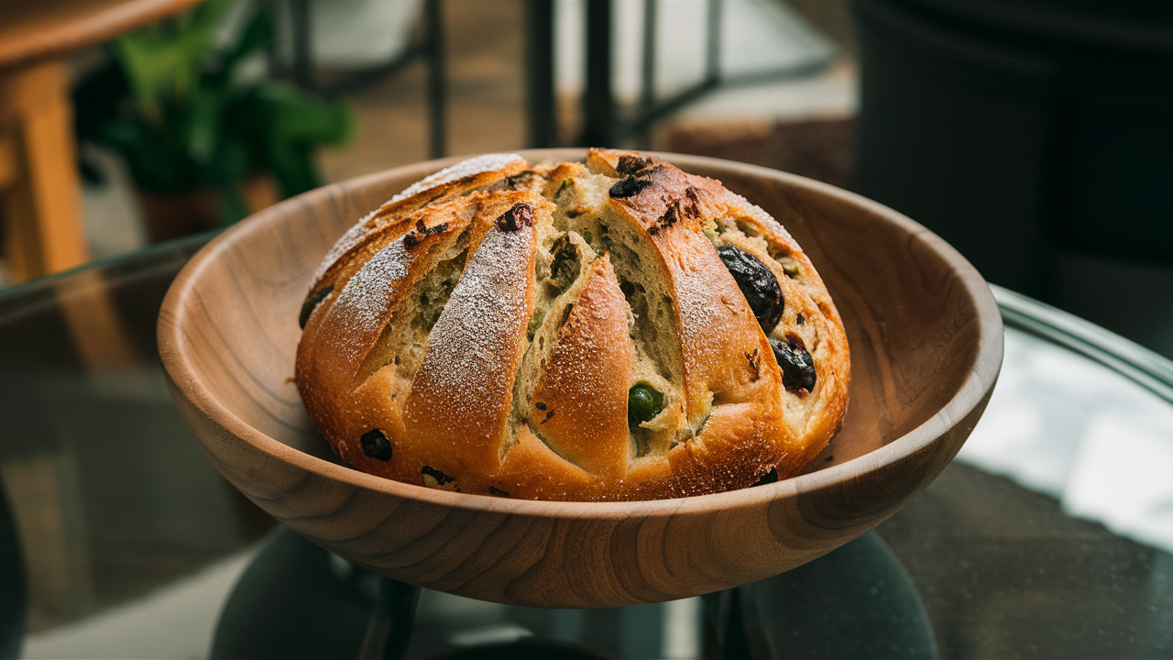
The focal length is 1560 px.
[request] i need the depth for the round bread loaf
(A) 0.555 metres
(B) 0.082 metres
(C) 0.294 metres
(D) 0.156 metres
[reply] A
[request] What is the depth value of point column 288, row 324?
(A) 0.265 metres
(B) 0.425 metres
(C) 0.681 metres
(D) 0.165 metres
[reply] C
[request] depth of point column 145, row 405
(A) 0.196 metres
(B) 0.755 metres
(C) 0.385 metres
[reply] B
